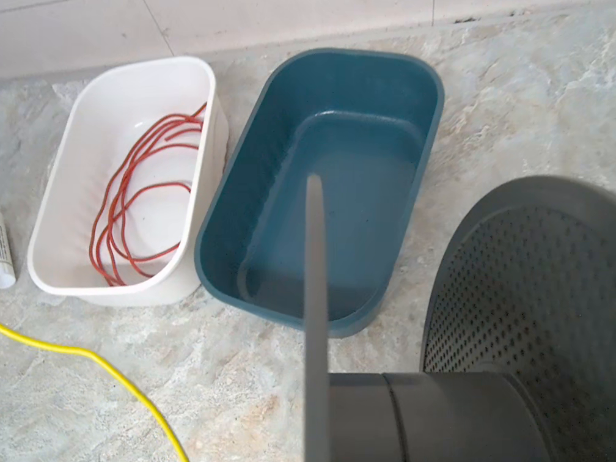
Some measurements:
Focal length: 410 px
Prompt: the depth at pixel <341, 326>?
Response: 29.7 cm.

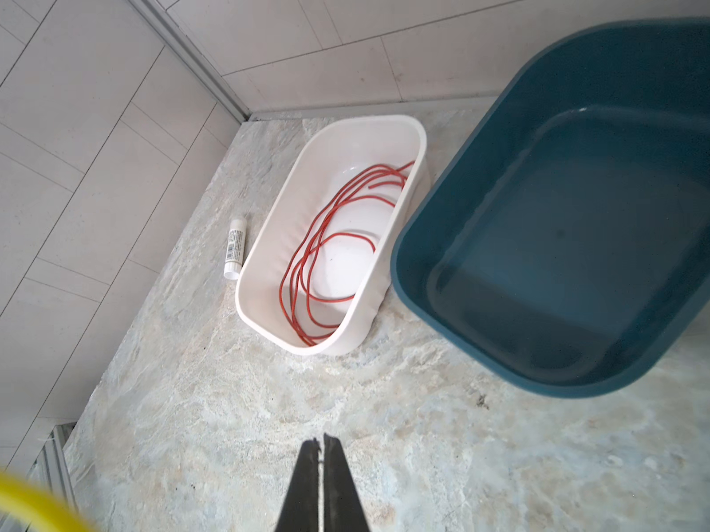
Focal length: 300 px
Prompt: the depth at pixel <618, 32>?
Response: 24.8 cm.

